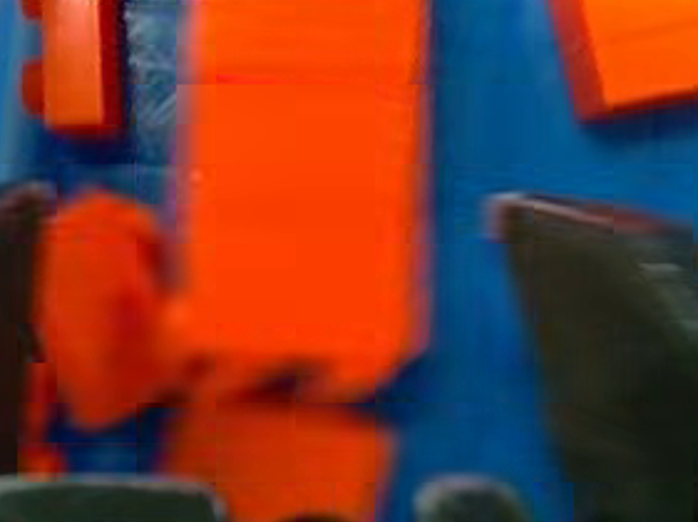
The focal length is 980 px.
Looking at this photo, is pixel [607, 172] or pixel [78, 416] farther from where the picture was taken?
pixel [607, 172]
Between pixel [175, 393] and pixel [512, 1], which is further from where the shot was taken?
pixel [512, 1]
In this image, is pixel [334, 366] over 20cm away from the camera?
no
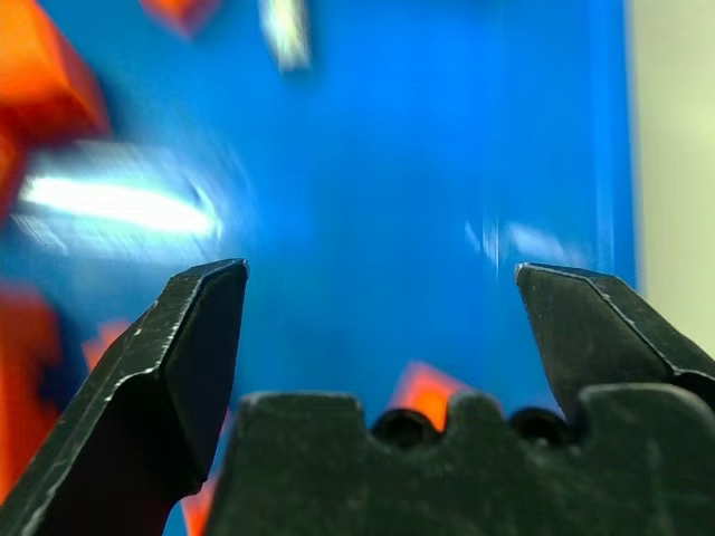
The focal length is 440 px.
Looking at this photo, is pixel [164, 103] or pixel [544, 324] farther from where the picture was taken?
pixel [164, 103]
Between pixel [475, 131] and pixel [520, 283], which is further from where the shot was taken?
pixel [475, 131]
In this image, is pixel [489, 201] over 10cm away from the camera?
yes
